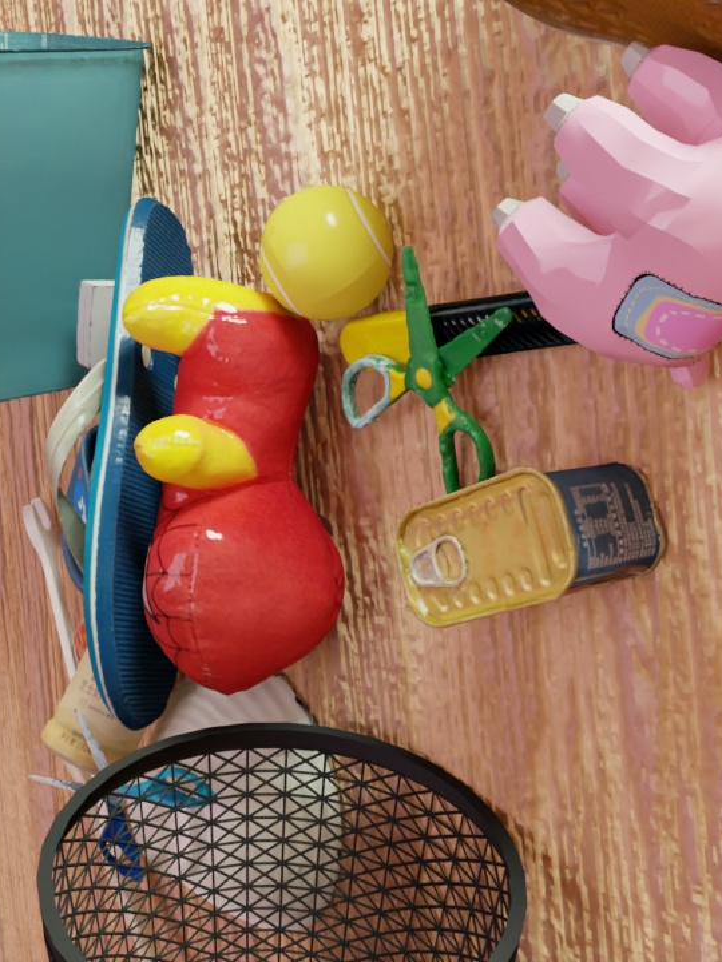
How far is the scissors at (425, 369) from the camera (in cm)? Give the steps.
Edges: (339, 339), (493, 448)
Real span across the view ~ 8.8 cm
Span in pixels = sqrt((493 - 339)**2 + (448 - 339)**2) = 189 px
Focal length ~ 1230 px
Distance from the camera = focal length * real span / span in pixels = 1230 * 8.8 / 189 = 57.3 cm
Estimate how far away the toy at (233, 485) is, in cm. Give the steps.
Edges: (218, 279), (249, 689)
Real span across the view ~ 21.4 cm
Span in pixels = sqrt((249 - 218)**2 + (689 - 279)**2) = 411 px
Distance from the camera = focal length * real span / span in pixels = 1230 * 21.4 / 411 = 64.0 cm
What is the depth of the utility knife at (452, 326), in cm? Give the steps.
Edges: (340, 347), (544, 318)
Real span across the view ~ 9.3 cm
Span in pixels = sqrt((544 - 340)**2 + (347 - 318)**2) = 206 px
Distance from the camera = focal length * real span / span in pixels = 1230 * 9.3 / 206 = 55.5 cm
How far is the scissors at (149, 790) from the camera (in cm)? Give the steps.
Edges: (75, 711), (181, 809)
Real span across the view ~ 8.2 cm
Span in pixels = sqrt((181 - 75)**2 + (809 - 711)**2) = 144 px
Distance from the camera = focal length * real span / span in pixels = 1230 * 8.2 / 144 = 70.0 cm
